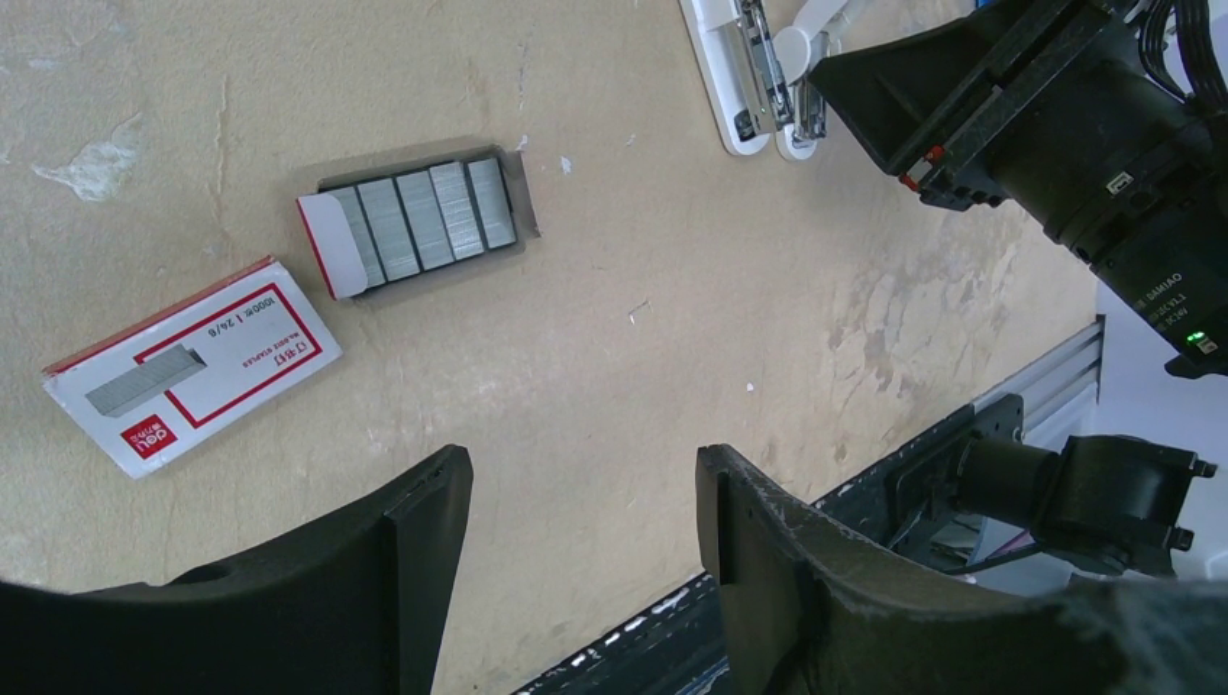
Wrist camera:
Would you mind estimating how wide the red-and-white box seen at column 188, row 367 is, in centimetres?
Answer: The real-world width of the red-and-white box seen at column 188, row 367 is close to 3.8 centimetres.
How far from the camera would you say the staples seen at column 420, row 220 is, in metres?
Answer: Looking through the camera, the staples seen at column 420, row 220 is about 0.226 metres away.
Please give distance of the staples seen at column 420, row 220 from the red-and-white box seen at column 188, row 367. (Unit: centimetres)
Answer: The estimated distance from the red-and-white box seen at column 188, row 367 to the staples seen at column 420, row 220 is 8.8 centimetres.
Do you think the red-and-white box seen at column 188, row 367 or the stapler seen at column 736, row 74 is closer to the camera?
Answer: Of the two, the red-and-white box seen at column 188, row 367 and the stapler seen at column 736, row 74, the one nearest the camera is the red-and-white box.
